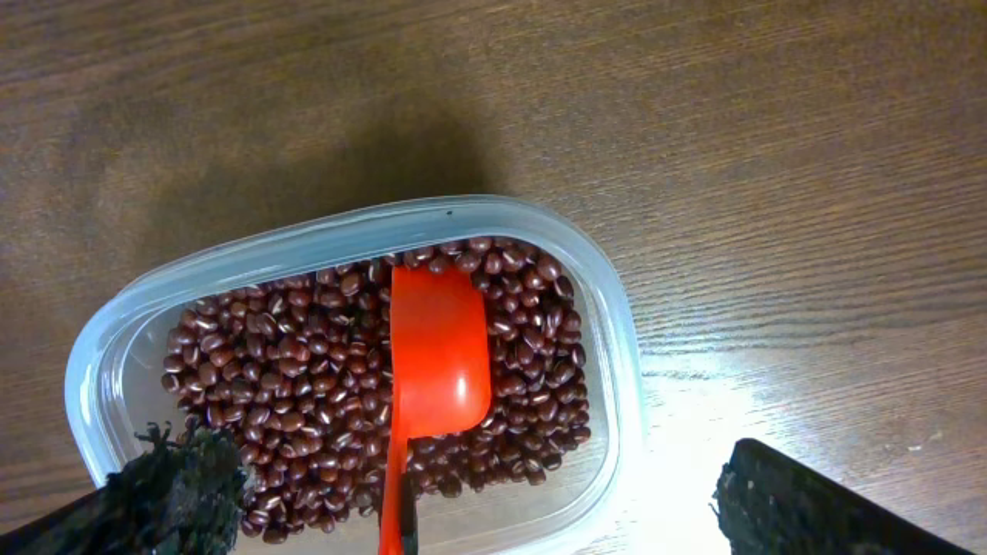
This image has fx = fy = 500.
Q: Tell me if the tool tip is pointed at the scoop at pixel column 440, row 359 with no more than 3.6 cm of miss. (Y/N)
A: Y
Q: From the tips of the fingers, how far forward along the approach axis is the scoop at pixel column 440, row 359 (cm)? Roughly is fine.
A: 5 cm more.
